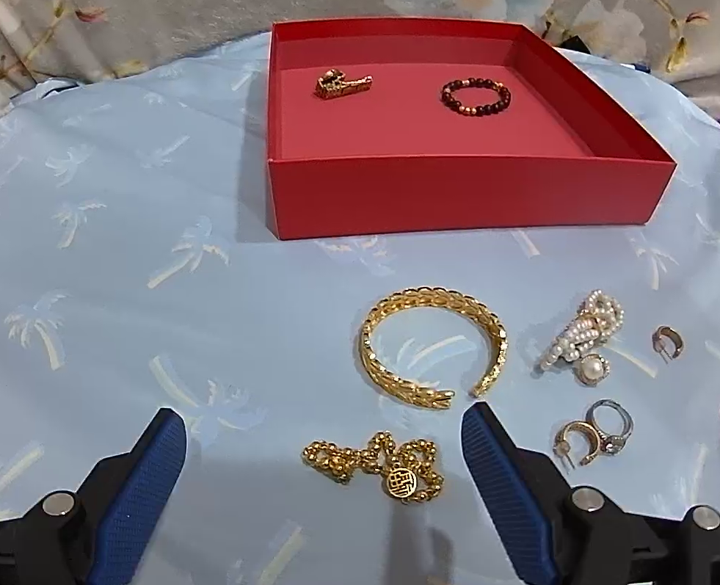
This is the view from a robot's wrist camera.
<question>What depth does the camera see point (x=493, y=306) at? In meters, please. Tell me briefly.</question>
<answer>Depth: 0.201 metres.</answer>
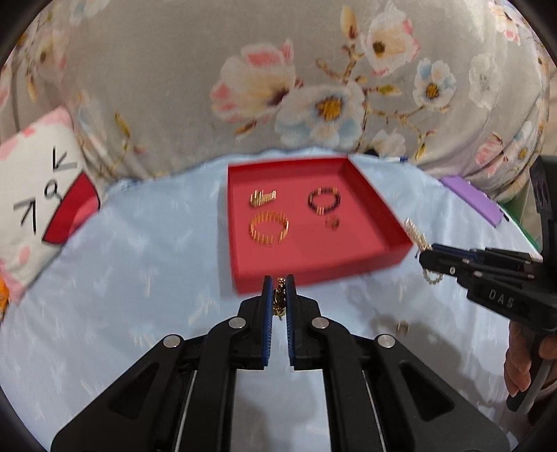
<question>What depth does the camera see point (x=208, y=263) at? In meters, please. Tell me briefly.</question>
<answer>Depth: 0.286 metres.</answer>
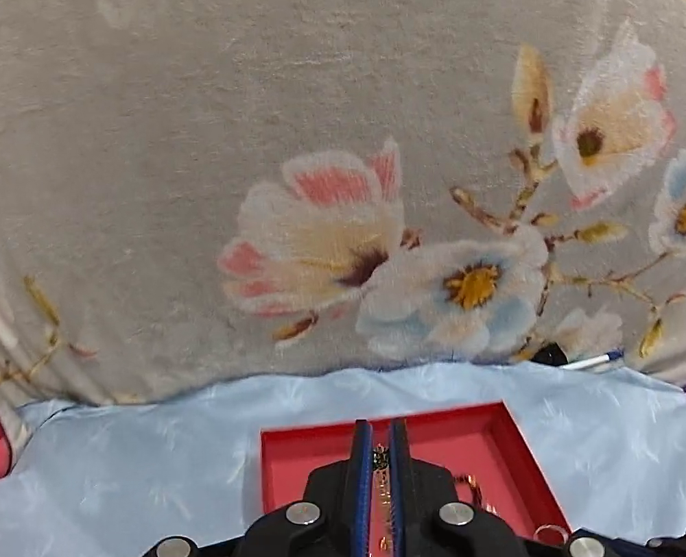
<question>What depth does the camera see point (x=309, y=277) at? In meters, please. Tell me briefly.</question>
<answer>Depth: 0.418 metres.</answer>
